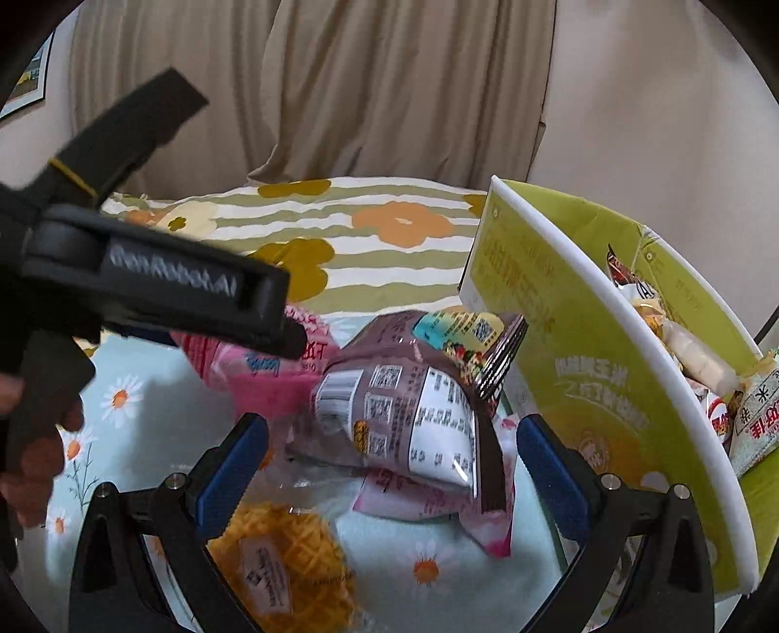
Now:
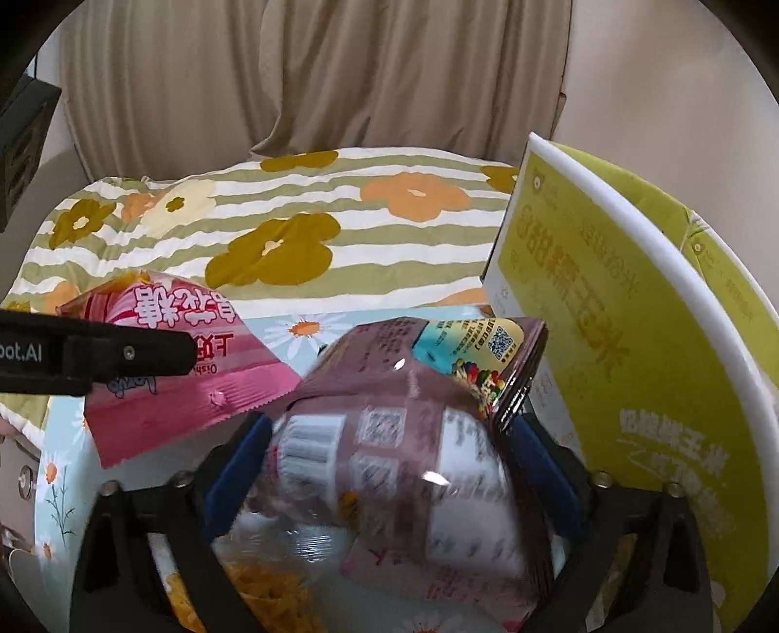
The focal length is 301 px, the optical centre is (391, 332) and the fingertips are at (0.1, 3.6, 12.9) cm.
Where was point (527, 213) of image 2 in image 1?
[489, 235]
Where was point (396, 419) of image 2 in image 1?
[396, 371]
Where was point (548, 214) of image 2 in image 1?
[504, 237]
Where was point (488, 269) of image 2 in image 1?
[463, 282]
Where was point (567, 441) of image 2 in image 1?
[526, 398]
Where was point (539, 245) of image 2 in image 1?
[498, 258]
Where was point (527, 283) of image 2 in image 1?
[490, 287]
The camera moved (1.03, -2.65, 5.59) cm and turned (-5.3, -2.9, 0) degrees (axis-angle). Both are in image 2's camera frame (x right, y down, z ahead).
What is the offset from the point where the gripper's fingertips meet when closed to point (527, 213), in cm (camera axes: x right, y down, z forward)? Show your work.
Same point in image 1: (489, 235)
Lens distortion: too large to triangulate
Depth: about 14.2 cm
Right of the camera: about 7.4 cm
Down from the camera: about -6.5 cm
From the fingertips = (right, down, depth) - fingertips = (7.4, -6.5, 14.2) - (0.1, 3.6, 12.9) = (7.3, -10.1, 1.3) cm
Between the fingers? no
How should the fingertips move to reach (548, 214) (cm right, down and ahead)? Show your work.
Same point in image 1: (504, 237)
Lens distortion: too large to triangulate
Depth: about 12.3 cm
Right of the camera: about 7.6 cm
Down from the camera: about -5.7 cm
From the fingertips = (right, down, depth) - fingertips = (7.6, -5.7, 12.3) - (0.1, 3.6, 12.9) = (7.5, -9.3, -0.6) cm
Between the fingers? no
